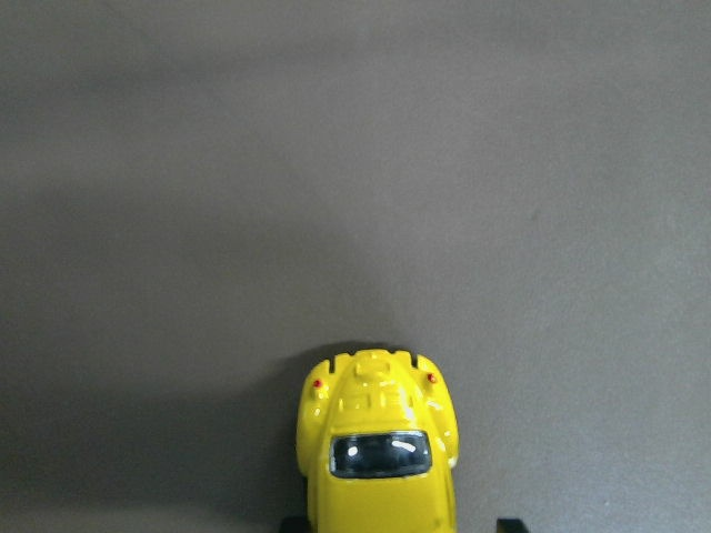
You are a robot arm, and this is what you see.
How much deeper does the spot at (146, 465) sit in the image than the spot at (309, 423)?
0.022 meters.

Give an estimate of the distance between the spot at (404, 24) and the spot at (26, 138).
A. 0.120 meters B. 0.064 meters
A

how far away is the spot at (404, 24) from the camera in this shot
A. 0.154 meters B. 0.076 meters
A

